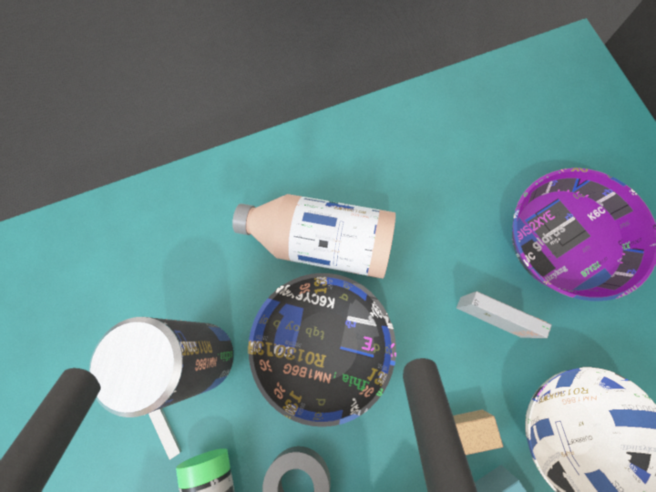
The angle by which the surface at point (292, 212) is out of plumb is 79°.
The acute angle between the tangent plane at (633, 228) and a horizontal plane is 70°.
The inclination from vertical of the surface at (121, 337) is 90°.
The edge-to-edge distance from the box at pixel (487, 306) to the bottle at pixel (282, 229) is 7.7 cm.
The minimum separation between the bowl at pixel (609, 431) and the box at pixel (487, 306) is 2.9 cm.
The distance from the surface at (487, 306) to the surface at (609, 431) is 15.4 cm.
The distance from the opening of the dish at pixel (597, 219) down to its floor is 2.7 cm.
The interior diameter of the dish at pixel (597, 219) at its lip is 12.3 cm.
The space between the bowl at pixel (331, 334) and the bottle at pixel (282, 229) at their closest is 0.8 cm.
